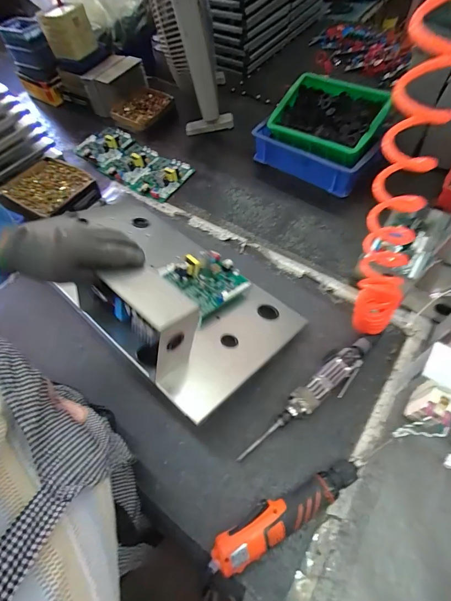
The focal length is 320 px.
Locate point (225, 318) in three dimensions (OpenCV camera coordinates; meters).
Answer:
(0.000, 0.032, 0.569)

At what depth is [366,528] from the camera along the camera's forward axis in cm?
46.0

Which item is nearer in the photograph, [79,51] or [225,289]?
[225,289]

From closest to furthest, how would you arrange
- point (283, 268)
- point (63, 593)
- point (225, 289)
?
point (63, 593) → point (225, 289) → point (283, 268)

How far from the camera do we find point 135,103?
3.663 ft

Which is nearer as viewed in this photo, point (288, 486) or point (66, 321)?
point (288, 486)

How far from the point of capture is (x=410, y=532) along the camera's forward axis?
0.454 m

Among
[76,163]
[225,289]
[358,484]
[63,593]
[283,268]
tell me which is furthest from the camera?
[76,163]

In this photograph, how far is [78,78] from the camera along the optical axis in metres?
1.146

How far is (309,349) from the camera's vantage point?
1.945 ft

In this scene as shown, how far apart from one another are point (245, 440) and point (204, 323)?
20.6cm

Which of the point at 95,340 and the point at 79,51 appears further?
the point at 79,51

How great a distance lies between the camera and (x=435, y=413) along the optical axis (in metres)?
0.447

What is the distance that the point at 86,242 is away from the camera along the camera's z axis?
1.387ft

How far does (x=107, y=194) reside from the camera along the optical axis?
0.938 meters

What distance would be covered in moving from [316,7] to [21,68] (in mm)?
1188

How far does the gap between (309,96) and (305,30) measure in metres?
0.638

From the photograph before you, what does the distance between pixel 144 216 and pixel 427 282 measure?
62.6 cm

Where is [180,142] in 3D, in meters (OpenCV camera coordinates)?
(-0.149, -0.523, 1.060)

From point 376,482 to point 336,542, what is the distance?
102 millimetres

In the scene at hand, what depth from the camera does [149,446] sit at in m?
0.545

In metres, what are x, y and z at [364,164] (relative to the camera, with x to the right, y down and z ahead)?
(0.314, -0.307, 0.723)

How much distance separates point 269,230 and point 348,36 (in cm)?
84.1
